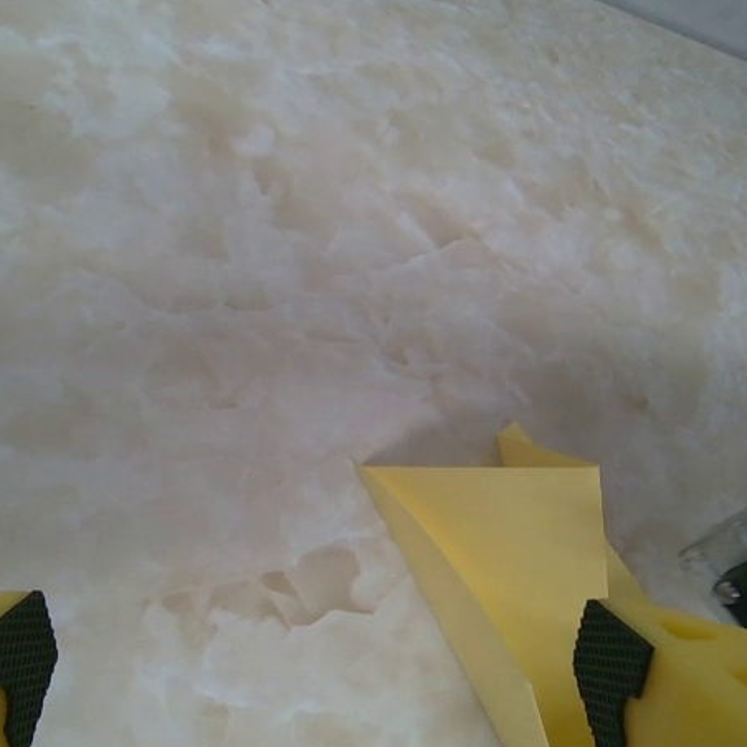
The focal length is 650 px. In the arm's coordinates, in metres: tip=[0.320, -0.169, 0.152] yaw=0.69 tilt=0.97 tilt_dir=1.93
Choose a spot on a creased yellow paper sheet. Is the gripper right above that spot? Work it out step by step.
Creased yellow paper sheet: at (506, 549)
Where the gripper would land: (128, 662)
Offset right in the image ≈ 0.119 m
Offset up in the image ≈ 0.038 m
Image right, in the arm's axes = (cos(yaw), sin(yaw)) = (cos(0.69), sin(0.69)) = (0.771, 0.637)
Image up, in the arm's axes = (-sin(yaw), cos(yaw)) = (-0.637, 0.771)
Move = offset right * image right + offset up * image up = 0.119 * (0.771, 0.637) + 0.038 * (-0.637, 0.771) = (0.068, 0.105) m
New position = tip + move = (0.320, -0.169) + (0.068, 0.105) = (0.388, -0.064) m
Distance to move = sqrt(0.068^2 + 0.105^2) = 0.125 m
Lined up (within 0.02 m)? 0.125 >= 0.02, so no
